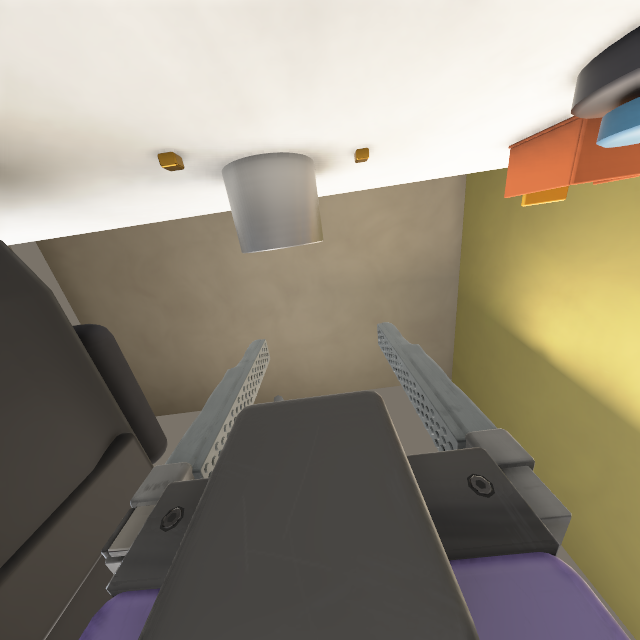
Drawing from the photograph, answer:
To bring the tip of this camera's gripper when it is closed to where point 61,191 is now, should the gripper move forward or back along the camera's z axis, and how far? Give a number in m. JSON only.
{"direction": "forward", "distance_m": 0.065}

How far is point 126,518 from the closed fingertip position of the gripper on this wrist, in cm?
12.6

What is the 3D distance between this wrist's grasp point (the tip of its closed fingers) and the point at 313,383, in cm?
235.0

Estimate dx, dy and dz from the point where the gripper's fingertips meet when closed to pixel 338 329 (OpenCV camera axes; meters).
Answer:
(0.178, 0.076, 2.042)

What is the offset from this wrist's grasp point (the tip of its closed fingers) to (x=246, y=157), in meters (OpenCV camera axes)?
(-0.071, -0.169, 0.047)

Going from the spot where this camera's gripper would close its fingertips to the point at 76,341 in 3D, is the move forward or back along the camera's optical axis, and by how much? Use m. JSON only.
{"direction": "forward", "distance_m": 0.028}

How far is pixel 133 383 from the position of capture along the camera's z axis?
0.272 metres

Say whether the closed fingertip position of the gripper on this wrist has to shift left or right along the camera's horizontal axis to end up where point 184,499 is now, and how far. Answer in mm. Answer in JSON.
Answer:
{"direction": "left", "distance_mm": 34}

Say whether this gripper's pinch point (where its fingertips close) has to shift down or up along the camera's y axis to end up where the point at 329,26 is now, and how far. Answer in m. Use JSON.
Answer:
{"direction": "up", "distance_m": 0.135}

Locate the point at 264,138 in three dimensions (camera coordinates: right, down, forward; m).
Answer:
(-0.045, -0.146, 0.183)

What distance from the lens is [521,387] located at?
1.302 m

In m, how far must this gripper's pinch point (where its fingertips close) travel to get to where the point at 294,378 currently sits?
2.324

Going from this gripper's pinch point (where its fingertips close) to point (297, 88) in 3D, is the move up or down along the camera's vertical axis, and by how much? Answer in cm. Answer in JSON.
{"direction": "up", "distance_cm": 14.6}

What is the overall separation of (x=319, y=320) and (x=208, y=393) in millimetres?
1455

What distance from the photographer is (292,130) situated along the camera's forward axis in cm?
17.6

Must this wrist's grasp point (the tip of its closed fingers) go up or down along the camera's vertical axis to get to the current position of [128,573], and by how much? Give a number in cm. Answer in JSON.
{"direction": "down", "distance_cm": 3.2}

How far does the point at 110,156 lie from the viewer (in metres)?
0.174

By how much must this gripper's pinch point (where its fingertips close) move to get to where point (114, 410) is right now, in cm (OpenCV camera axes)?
(-19.1, 6.8, 4.2)

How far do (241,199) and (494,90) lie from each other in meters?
0.220

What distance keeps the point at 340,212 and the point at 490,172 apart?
97.8 cm
